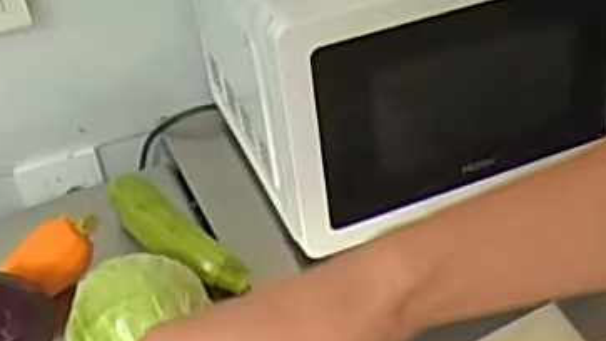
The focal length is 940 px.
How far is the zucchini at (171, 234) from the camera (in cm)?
86.5
